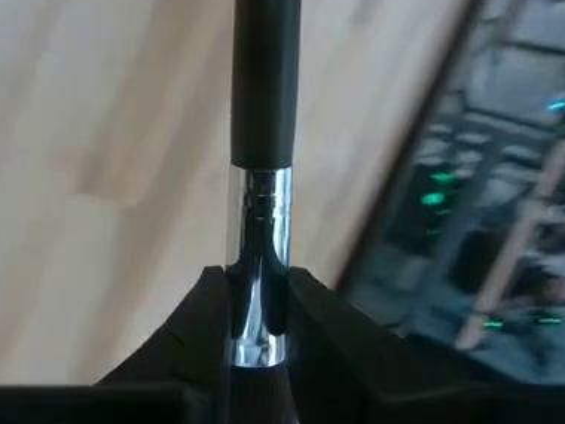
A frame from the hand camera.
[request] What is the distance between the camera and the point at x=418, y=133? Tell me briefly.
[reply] It's roughly 0.574m from the lens.
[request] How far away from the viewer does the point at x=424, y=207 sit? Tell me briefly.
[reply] The camera is 2.867m from the point at x=424, y=207.
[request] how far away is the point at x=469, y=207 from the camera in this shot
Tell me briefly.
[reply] About 2.891m.
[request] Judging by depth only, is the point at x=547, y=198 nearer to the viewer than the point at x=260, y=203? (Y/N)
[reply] N
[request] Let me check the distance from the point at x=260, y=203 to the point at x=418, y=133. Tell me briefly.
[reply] Roughly 0.510m.
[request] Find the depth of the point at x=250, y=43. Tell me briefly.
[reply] Roughly 0.090m.
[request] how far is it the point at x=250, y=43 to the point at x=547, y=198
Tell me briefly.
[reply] 3.242m or so.
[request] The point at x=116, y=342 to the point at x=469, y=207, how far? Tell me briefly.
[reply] I get 2.840m.
